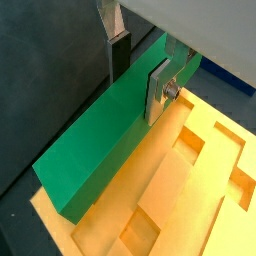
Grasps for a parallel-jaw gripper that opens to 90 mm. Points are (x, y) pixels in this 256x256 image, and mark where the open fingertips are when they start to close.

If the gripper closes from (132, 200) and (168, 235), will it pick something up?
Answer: Yes

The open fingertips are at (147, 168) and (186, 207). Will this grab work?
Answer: Yes

